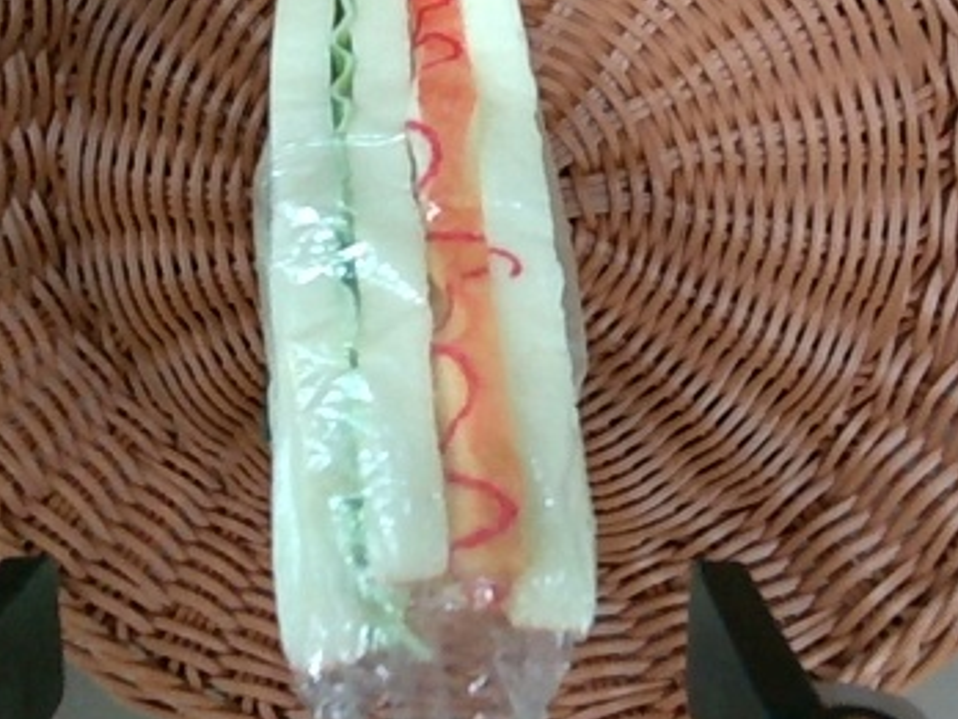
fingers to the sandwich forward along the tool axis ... 0.014 meters
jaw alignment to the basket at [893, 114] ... 0.115 meters to the right; 0.065 meters up
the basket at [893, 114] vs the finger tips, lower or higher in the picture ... Higher
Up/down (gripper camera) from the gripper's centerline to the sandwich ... Up
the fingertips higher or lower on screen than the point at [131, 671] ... Higher
